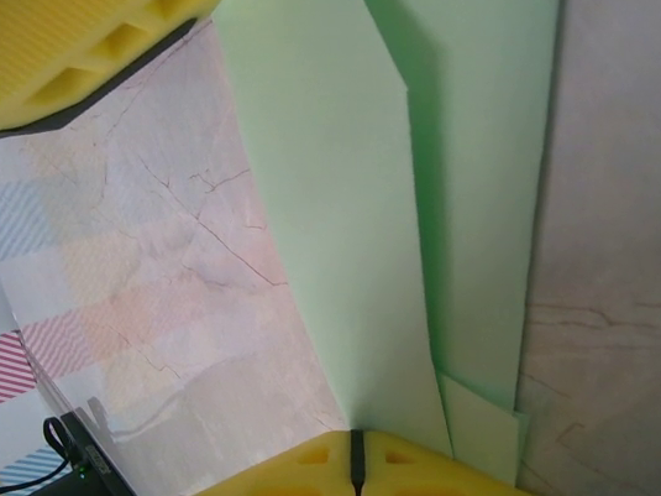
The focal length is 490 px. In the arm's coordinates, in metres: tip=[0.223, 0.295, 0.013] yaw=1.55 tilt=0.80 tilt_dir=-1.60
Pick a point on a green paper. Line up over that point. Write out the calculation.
Green paper: pixel (320, 90)
Spot straight below the gripper: (373, 447)
Error right in the picture ≈ -0.008 m
Error up in the picture ≈ 0.065 m
Picture right, in the arm's axes = (cos(yaw), sin(yaw)) = (cos(1.55), sin(1.55)) = (0.021, 1.000)
Picture up, in the arm's axes = (-sin(yaw), cos(yaw)) = (-1.000, 0.021)
Move = error right * picture right + error up * picture up = -0.008 * (0.021, 1.000) + 0.065 * (-1.000, 0.021) = (-0.065, -0.007) m
Target = tip + move = (0.223, 0.295) + (-0.065, -0.007) = (0.158, 0.288) m
Length of the move = sqrt((-0.065)^2 + (-0.007)^2) = 0.065 m
Lined up before the move (within 0.02 m)? 0.065 >= 0.02, so no
